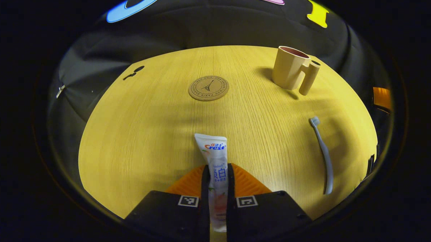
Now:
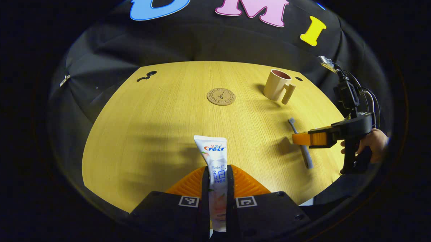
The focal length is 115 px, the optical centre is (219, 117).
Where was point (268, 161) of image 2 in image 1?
hidden
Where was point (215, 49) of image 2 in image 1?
[208, 33]
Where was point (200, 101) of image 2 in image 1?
[179, 96]
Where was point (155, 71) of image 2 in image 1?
[143, 66]
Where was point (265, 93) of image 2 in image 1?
[274, 79]
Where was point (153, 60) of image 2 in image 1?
[142, 54]
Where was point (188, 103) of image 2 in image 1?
[163, 100]
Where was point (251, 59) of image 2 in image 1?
[255, 40]
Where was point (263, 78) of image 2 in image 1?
[270, 59]
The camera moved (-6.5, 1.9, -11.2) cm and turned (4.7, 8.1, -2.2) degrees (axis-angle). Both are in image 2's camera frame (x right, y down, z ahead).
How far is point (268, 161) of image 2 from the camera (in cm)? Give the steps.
Match in image 1: hidden, so can't triangulate
Estimated depth ≈ 22.9 cm
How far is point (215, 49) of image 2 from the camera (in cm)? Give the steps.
Match in image 1: (208, 33)
Lens distortion: too large to triangulate
Estimated depth ≈ 48.9 cm
